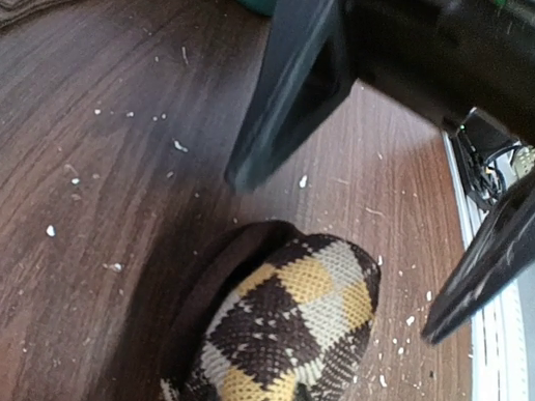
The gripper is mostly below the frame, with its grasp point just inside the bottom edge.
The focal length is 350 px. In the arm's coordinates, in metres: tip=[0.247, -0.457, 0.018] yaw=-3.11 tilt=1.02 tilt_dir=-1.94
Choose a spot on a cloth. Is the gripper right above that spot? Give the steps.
Cloth: pixel (293, 294)
Spot straight below the gripper: (257, 399)
Gap right in the picture ~ 0.001 m
Gap up in the picture ~ 0.029 m
Picture right, in the arm's axes = (cos(yaw), sin(yaw)) = (cos(-3.11), sin(-3.11)) = (-1.000, -0.032)
Picture up, in the arm's axes = (-sin(yaw), cos(yaw)) = (0.032, -1.000)
Move = gap right * picture right + gap up * picture up = 0.001 * (-1.000, -0.032) + 0.029 * (0.032, -1.000) = (0.000, -0.029) m
Target = tip + move = (0.247, -0.457) + (0.000, -0.029) = (0.247, -0.486) m
Length of the move = sqrt(0.000**2 + (-0.029)**2) = 0.029 m
Lined up (within 0.02 m)? 0.029 >= 0.02, so no
